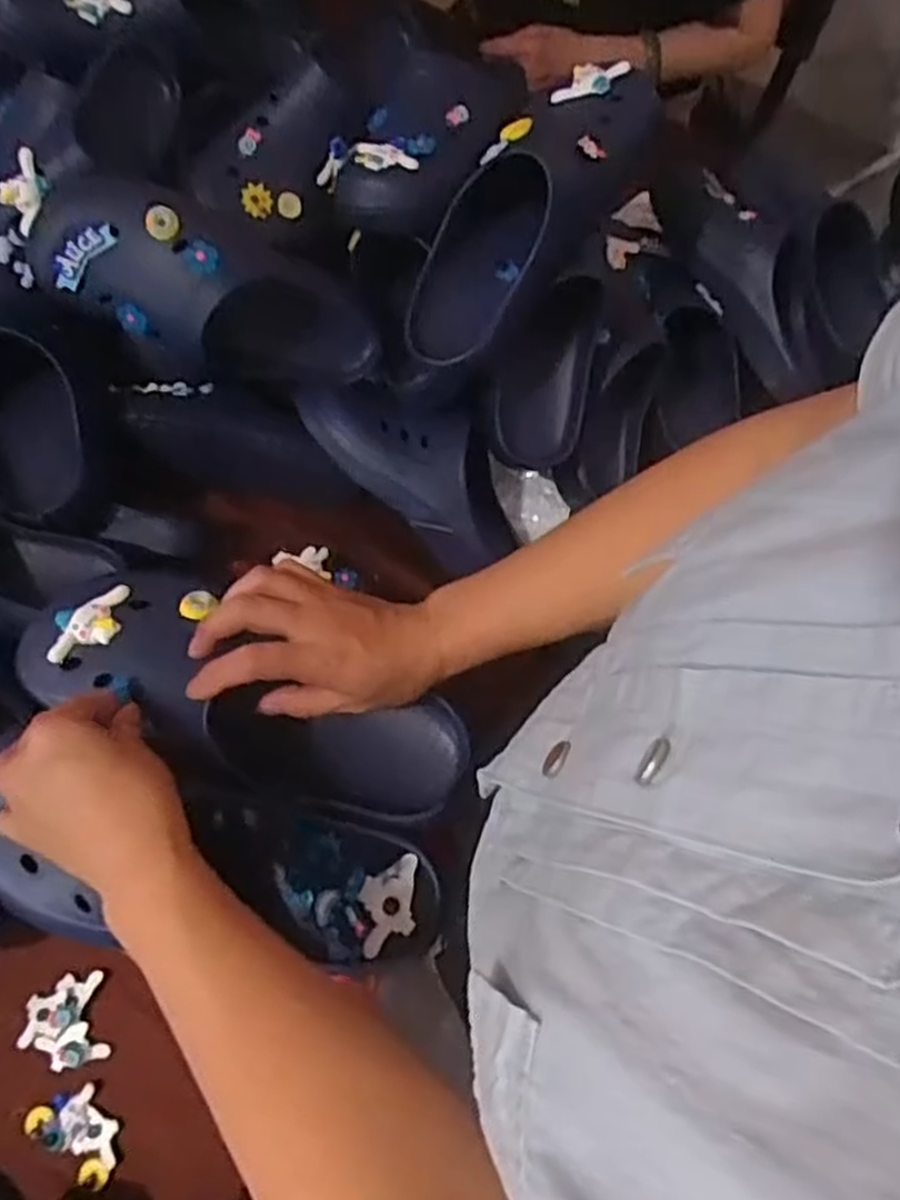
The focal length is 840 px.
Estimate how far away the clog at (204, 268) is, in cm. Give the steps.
Opposite edges: (35, 221), (366, 376)
True size ≈ 31.0 cm
Apparent size = √((366 - 35)² + (376 - 221)²) = 365 px
Depth = focal length × true size / apparent size = 840 × 31.0 / 365 = 71.3 cm
